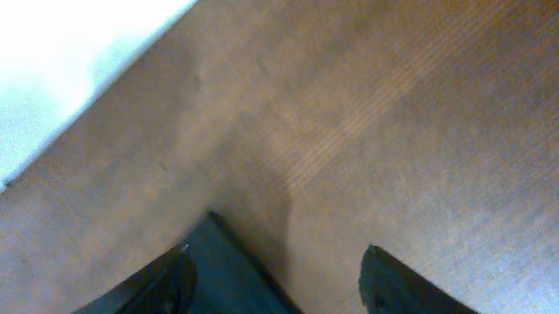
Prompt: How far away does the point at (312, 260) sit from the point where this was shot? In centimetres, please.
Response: 14.8 centimeters

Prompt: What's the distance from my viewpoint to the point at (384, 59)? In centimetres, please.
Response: 15.4 centimeters

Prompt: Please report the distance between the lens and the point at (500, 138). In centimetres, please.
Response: 13.5 centimeters

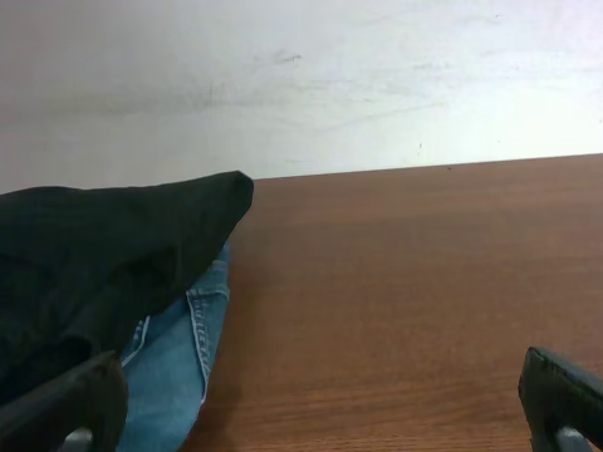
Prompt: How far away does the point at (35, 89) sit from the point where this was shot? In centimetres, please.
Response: 58.3 centimeters

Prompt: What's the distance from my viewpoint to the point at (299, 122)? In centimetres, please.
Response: 59.0 centimeters

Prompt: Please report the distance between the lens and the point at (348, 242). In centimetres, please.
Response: 45.2 centimeters

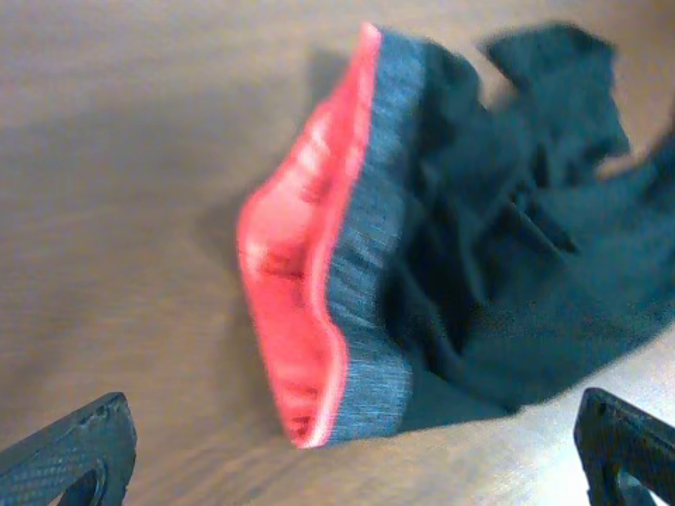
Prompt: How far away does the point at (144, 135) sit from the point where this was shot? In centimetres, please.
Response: 32.4 centimeters

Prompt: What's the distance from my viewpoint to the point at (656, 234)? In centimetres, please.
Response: 34.6 centimeters

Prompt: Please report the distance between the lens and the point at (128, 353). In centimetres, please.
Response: 25.0 centimeters

